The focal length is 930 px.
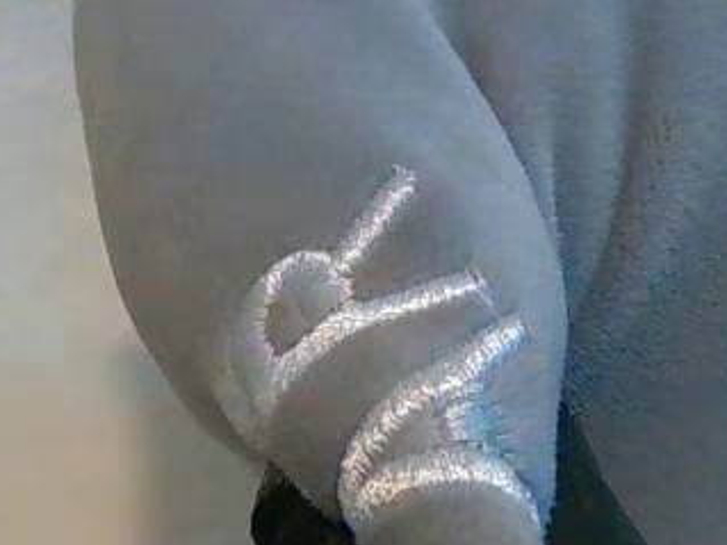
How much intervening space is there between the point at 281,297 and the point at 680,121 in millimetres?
56

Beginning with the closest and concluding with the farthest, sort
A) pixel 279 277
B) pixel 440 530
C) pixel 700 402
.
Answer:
pixel 440 530, pixel 279 277, pixel 700 402

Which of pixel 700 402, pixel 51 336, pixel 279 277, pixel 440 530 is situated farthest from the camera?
pixel 51 336

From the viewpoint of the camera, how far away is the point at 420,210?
7.9 centimetres

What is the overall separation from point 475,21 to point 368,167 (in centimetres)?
3.7

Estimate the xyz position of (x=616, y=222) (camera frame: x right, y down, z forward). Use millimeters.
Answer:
(28, -5, 107)

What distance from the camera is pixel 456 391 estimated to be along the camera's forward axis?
65 mm

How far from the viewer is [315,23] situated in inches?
4.28

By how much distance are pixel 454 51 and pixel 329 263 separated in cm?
4.6

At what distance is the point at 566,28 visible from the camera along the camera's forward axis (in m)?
0.112

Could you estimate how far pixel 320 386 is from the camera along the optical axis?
6.9 cm

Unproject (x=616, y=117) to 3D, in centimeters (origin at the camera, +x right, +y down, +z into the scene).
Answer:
(2.9, -1.7, 10.9)

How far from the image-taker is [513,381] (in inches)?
2.66

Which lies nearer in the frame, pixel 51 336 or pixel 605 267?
pixel 605 267

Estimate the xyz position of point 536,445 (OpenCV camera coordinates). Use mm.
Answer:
(12, 13, 66)

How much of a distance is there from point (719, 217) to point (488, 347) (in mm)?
51

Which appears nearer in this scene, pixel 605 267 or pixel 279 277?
pixel 279 277

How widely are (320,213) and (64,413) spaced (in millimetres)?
326

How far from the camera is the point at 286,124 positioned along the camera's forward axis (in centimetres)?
9.8

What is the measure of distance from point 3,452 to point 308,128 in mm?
314

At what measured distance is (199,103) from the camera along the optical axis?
11.0cm

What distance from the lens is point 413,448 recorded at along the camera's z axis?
0.063m
